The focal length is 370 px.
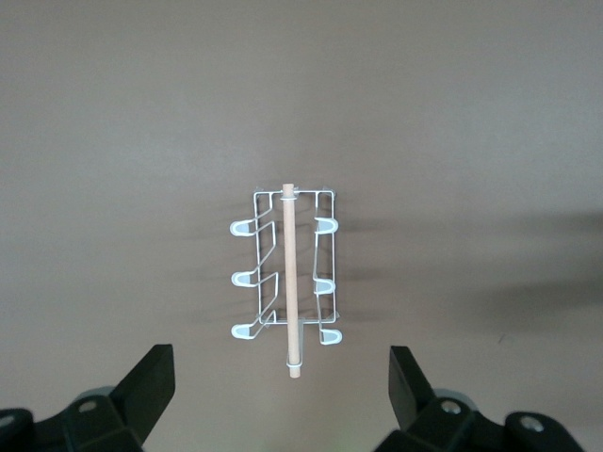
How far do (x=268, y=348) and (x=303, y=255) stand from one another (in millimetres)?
181

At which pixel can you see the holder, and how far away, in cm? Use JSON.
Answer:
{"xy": [287, 278], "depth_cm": 45.2}

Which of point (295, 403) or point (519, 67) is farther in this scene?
point (295, 403)

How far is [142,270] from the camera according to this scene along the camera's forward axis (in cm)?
63.5

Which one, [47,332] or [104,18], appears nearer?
[104,18]

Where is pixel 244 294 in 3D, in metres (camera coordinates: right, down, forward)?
(-0.105, 0.112, 0.638)

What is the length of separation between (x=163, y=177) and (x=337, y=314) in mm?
380

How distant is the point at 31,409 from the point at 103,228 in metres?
0.374

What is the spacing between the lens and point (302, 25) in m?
0.577

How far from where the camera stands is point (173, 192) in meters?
0.616

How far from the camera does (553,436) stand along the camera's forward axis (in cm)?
9.2

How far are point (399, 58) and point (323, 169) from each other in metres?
0.214

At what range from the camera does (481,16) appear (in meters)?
0.571

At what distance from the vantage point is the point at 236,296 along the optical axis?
0.639 metres

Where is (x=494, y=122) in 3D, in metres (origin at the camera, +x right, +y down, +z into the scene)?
(0.310, -0.175, 0.592)

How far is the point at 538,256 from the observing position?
620 mm

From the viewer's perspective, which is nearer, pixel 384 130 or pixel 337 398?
pixel 384 130

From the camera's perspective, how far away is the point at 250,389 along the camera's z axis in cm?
66.2
